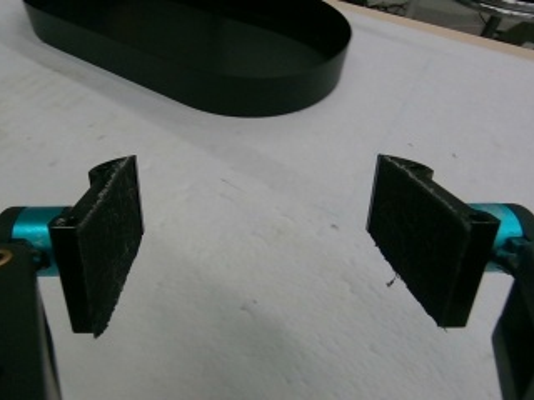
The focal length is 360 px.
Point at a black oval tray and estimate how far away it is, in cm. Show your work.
Location: (241, 57)
Edges: (79, 58), (342, 58)
Apparent size = 342 − 79 = 263 px
Real size ≈ 19.8 cm
Distance from the camera = focal length × real size ÷ apparent size = 360 × 19.8 ÷ 263 = 27.1 cm
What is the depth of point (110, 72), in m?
0.275
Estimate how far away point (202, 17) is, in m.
0.343
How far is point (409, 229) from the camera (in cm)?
8.9
